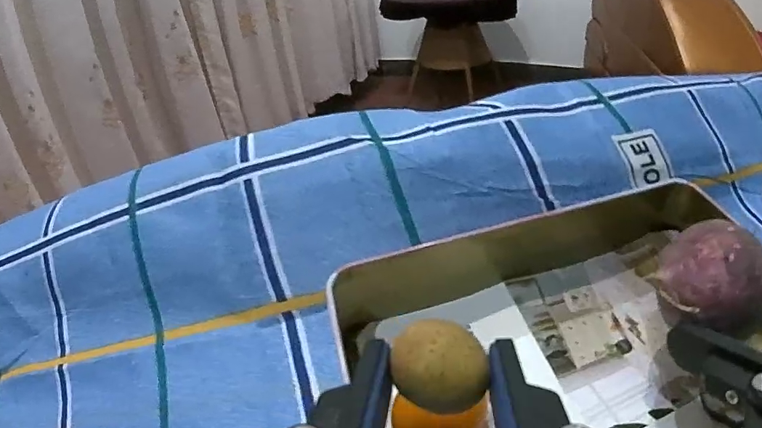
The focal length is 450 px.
Input: Would light from a torch held at the small yellow-green fruit at x=437, y=359 have to travel left or right across the picture to reach the purple round fruit at x=715, y=273?
Output: right
Input: If the photo were rotated 90 degrees counterclockwise, would the small yellow-green fruit at x=437, y=359 appear below or above the purple round fruit at x=715, y=273?
Output: below
